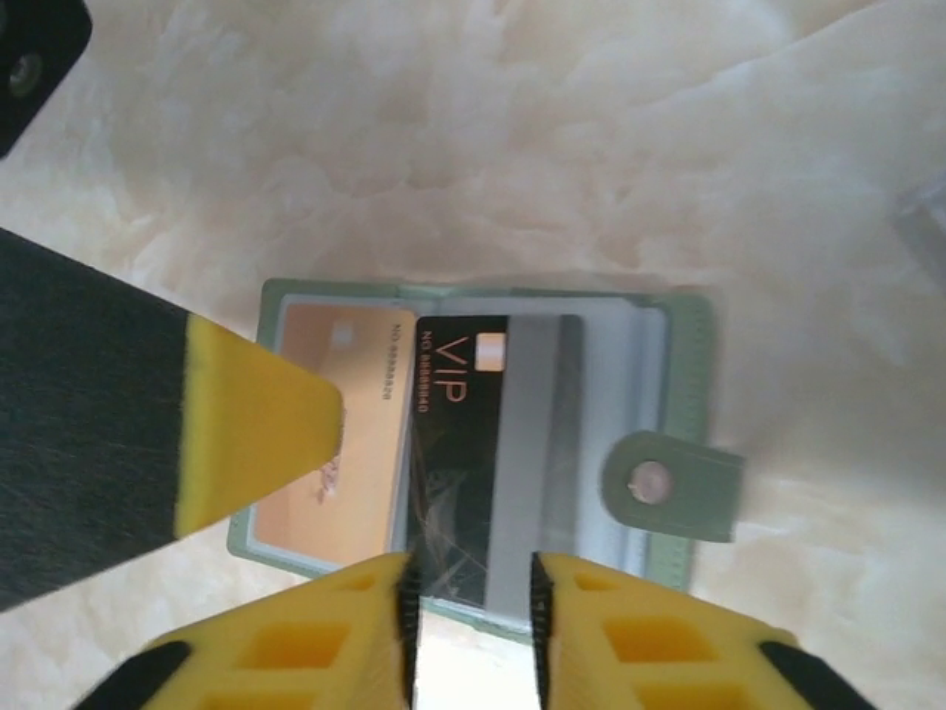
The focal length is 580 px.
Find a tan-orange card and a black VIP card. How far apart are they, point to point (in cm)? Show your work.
Tan-orange card: pixel (333, 516), depth ~ 19.3 cm
Black VIP card: pixel (458, 348), depth ~ 17.9 cm
Offset in the image plane ~ 7.0 cm
Depth offset = 19.3 - 17.9 = 1.4 cm
Distance = sqrt(offset in the image plane**2 + depth offset**2) = sqrt(7.0**2 + 1.4**2) = 7.1 cm
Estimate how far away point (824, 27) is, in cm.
15.3
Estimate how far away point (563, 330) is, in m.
0.167
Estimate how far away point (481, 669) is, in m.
0.177
